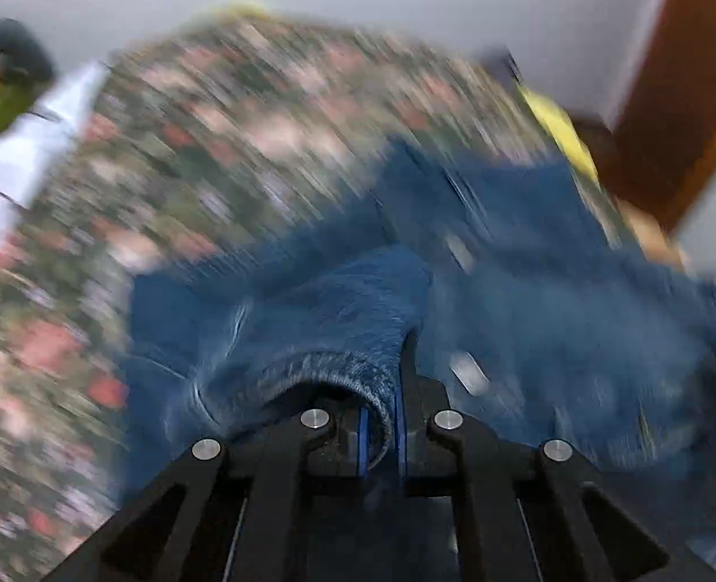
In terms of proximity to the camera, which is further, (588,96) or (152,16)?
(588,96)

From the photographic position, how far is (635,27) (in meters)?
1.100

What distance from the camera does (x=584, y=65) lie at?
135.0cm

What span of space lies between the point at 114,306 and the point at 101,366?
0.058 meters

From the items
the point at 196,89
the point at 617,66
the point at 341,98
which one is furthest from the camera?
the point at 617,66

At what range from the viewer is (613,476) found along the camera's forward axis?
0.498 feet

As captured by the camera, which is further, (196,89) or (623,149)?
(623,149)

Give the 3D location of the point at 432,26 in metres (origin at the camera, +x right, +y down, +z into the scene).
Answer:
(0.296, -1.108, 1.153)

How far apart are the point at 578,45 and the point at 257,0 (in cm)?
159.3

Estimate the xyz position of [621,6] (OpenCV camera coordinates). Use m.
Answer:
(1.399, -1.506, 1.003)

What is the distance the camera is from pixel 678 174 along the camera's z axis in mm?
1241

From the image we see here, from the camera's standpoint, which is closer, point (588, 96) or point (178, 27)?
point (178, 27)

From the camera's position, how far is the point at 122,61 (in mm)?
466

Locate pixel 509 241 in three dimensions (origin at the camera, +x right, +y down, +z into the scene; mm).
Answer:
(124, -39, 268)

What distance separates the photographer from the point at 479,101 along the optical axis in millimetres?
435

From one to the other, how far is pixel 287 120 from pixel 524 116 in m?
0.343

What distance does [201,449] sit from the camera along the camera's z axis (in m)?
0.073

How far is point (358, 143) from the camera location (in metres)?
0.312

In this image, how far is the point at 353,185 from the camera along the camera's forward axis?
0.993 ft

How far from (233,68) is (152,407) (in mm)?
503

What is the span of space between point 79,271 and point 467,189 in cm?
37.0

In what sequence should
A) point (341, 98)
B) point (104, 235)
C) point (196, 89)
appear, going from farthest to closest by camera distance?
point (196, 89) > point (341, 98) > point (104, 235)

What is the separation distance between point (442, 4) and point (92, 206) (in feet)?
4.849
